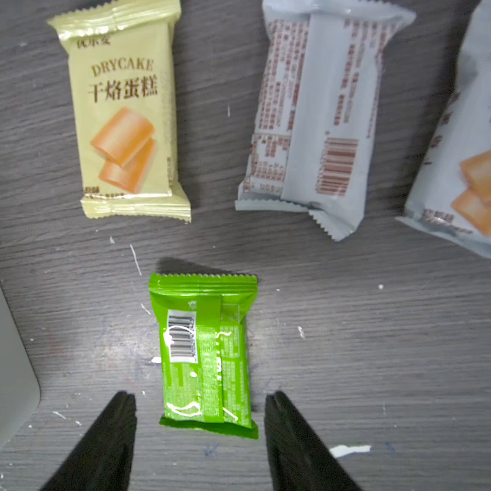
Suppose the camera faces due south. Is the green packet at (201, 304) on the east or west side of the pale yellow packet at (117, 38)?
west
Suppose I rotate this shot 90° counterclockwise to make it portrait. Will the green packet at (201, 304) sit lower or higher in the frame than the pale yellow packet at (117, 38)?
higher
